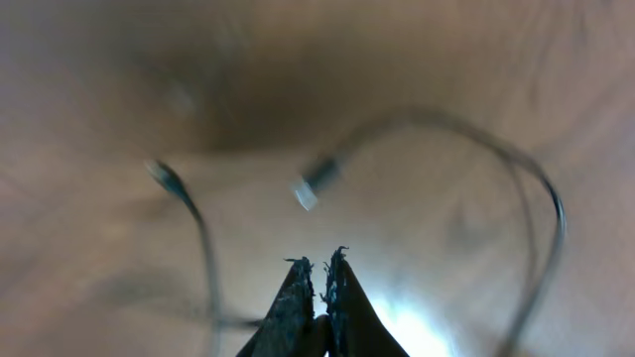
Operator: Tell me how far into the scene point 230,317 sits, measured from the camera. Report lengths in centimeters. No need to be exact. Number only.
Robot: 25
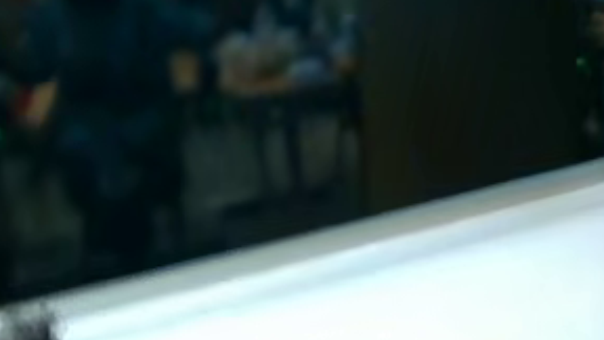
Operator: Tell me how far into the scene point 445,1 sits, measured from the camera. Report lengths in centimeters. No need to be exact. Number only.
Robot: 70
